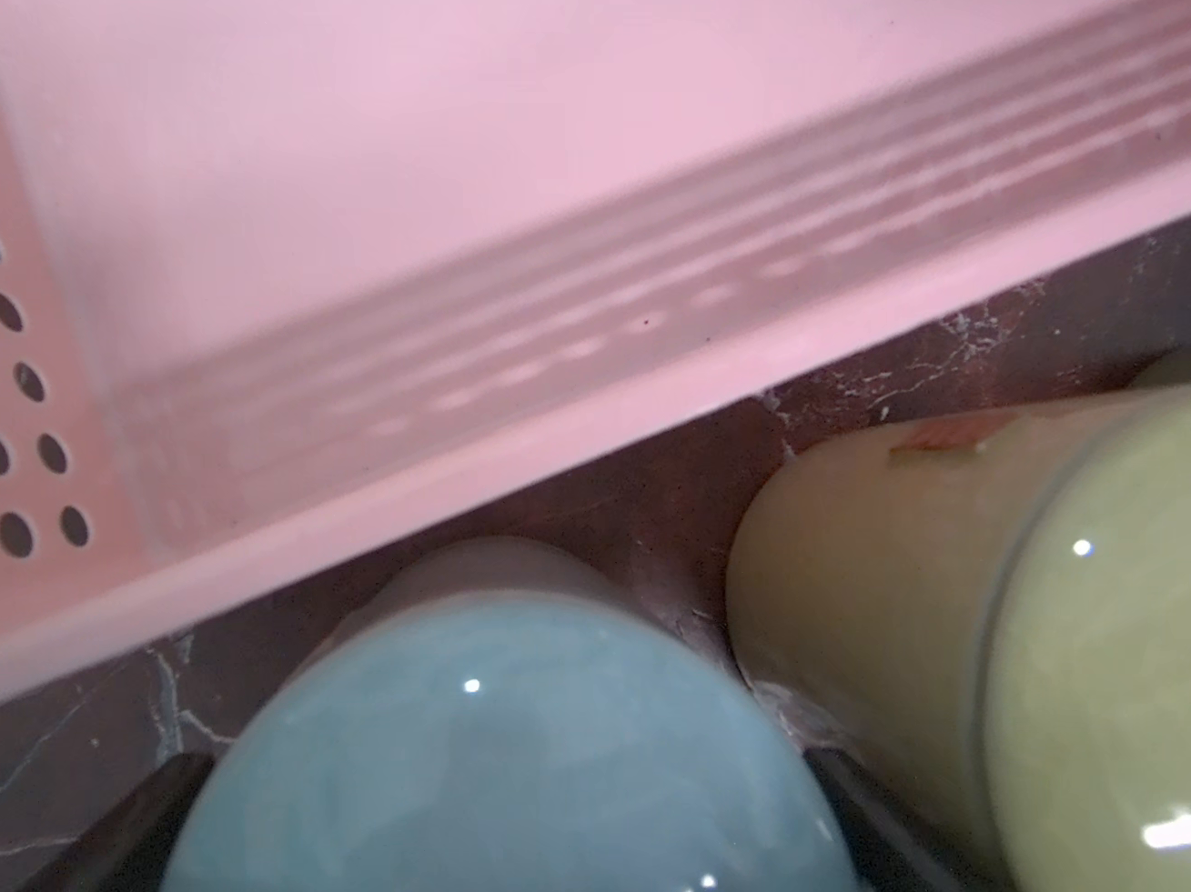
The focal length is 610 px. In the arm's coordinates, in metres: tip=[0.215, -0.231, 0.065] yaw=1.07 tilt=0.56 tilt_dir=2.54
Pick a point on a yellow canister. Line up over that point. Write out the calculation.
Yellow canister: pixel (1145, 646)
Spot straight below the gripper: (491, 670)
Error right in the image ~ 0.067 m
Error up in the image ~ 0.025 m
Image right, in the arm's axes = (cos(yaw), sin(yaw)) = (cos(1.07), sin(1.07)) = (0.480, 0.877)
Image up, in the arm's axes = (-sin(yaw), cos(yaw)) = (-0.877, 0.480)
Move = error right * image right + error up * image up = 0.067 * (0.480, 0.877) + 0.025 * (-0.877, 0.480) = (0.010, 0.071) m
Target = tip + move = (0.215, -0.231) + (0.010, 0.071) = (0.225, -0.160) m
Distance to move = sqrt(0.010**2 + 0.071**2) = 0.072 m
Lined up before moving (within 0.02 m)? 0.072 >= 0.02, so no
